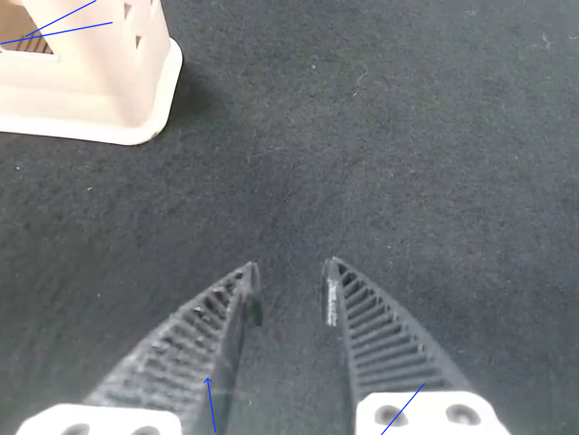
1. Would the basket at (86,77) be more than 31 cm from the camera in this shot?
nope
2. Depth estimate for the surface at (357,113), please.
~22.5 cm
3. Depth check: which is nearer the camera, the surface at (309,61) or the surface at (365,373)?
the surface at (365,373)
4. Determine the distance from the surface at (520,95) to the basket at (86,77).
~21.5 cm
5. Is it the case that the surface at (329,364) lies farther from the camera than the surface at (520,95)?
nope
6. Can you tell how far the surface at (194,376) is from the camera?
~8.8 cm
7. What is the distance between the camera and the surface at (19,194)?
~20.2 cm
